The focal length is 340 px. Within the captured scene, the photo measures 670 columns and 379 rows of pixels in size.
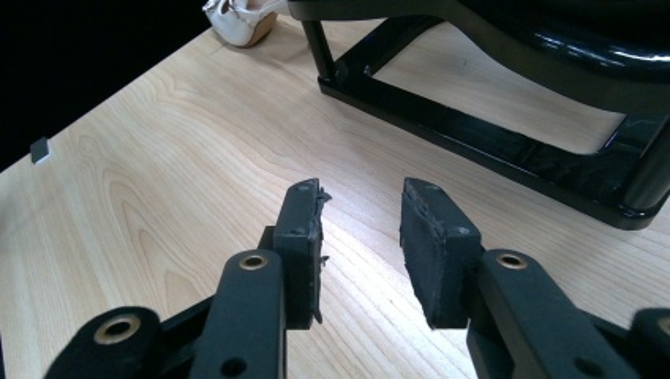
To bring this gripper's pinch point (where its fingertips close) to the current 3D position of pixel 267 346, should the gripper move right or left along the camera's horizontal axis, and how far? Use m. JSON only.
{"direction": "left", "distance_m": 0.019}

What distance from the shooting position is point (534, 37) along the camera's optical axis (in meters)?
0.136

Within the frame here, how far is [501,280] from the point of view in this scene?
0.065 metres

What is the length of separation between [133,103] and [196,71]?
8.8 centimetres

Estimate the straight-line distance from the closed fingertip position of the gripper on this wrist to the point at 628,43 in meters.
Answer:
0.113

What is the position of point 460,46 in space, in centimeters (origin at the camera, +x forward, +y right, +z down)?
(31.7, 11.7, -13.2)

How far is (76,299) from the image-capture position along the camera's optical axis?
0.267m

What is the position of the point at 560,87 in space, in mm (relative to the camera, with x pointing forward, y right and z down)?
(137, 91, -41)

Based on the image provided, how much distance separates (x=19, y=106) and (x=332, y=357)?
2.103ft

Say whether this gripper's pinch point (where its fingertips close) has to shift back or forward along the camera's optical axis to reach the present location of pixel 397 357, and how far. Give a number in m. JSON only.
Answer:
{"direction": "forward", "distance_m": 0.069}

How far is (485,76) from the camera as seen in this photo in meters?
0.286

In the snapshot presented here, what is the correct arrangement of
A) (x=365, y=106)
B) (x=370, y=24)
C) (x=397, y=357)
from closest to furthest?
(x=397, y=357)
(x=365, y=106)
(x=370, y=24)

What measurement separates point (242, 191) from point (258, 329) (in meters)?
0.241

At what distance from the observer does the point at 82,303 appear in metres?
0.263

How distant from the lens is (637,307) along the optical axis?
0.165 meters

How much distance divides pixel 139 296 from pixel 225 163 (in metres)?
0.127

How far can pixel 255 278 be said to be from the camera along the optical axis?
0.216 feet

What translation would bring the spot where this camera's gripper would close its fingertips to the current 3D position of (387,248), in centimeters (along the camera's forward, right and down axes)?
(10.7, 2.6, 3.2)

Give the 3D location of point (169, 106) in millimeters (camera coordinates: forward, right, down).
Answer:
(401, -192, -97)

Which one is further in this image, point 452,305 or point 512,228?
point 512,228

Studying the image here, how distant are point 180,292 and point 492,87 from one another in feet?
0.934

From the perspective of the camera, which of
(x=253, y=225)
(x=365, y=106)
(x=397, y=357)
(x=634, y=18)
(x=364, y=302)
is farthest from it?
(x=365, y=106)

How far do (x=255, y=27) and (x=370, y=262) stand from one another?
1.035 ft

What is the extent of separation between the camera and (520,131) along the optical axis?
0.243m

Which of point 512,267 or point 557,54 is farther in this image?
point 557,54

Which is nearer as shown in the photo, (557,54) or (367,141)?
(557,54)

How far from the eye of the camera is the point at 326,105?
0.321 metres
